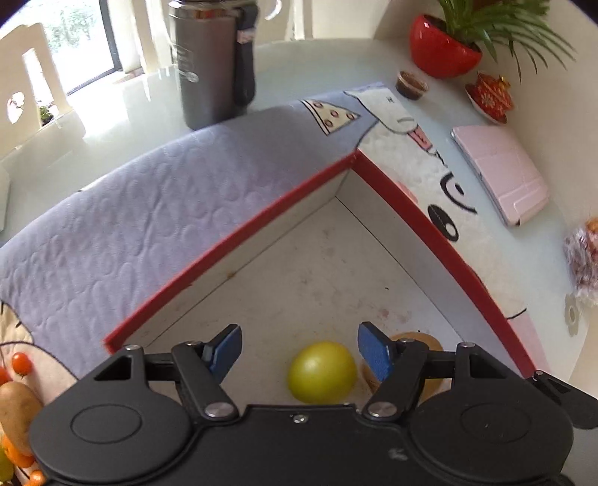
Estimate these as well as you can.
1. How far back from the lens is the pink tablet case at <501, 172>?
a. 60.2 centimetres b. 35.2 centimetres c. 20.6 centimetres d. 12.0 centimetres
b
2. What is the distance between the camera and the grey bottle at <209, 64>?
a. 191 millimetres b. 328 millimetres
a
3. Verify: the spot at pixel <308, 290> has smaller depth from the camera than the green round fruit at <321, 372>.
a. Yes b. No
b
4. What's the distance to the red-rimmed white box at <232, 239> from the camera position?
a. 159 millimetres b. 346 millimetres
a
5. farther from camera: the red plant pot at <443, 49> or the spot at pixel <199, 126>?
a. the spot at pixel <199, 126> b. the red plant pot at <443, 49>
b
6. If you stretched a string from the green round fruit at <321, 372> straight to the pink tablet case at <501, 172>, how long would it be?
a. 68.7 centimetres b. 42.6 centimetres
b
